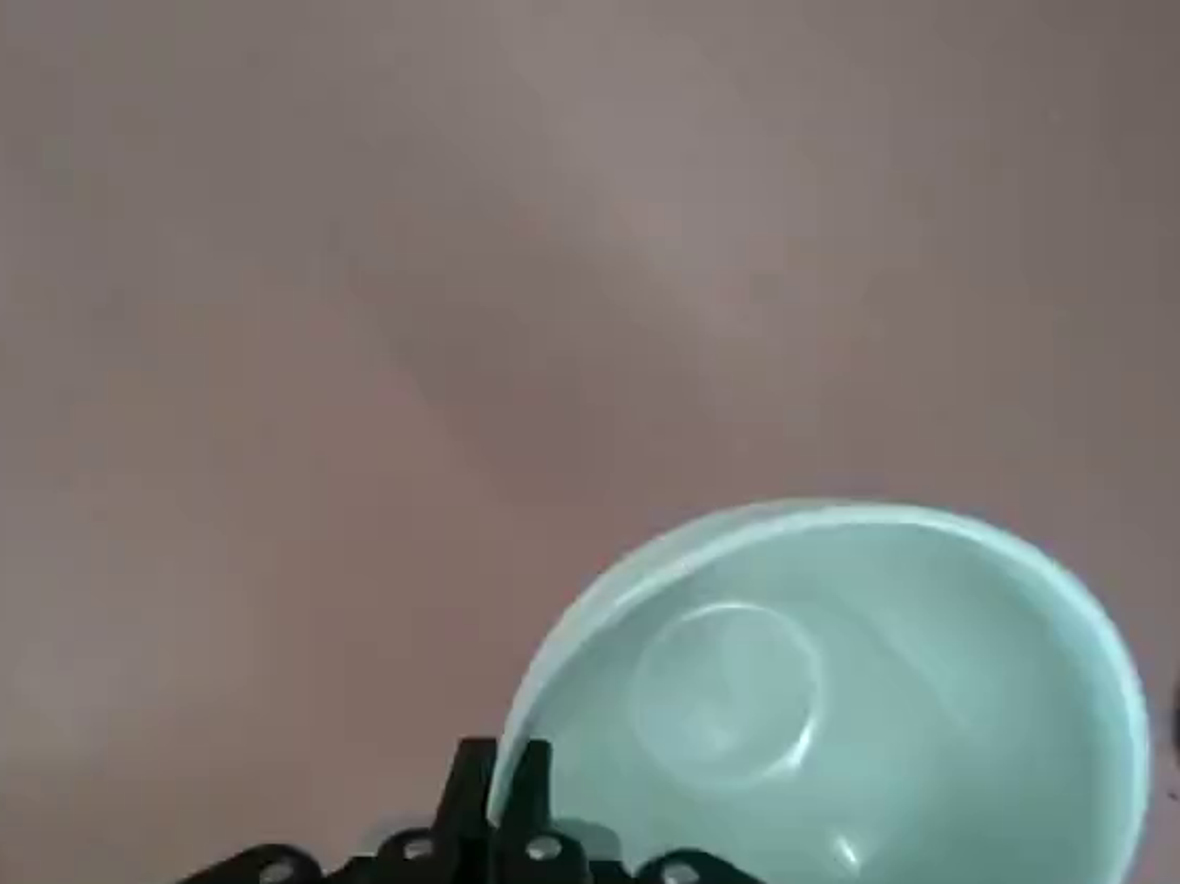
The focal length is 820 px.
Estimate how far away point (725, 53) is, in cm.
37.9
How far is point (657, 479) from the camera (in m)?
0.398
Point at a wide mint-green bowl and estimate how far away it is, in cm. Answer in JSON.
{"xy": [872, 705], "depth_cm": 19.0}
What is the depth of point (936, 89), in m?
0.358
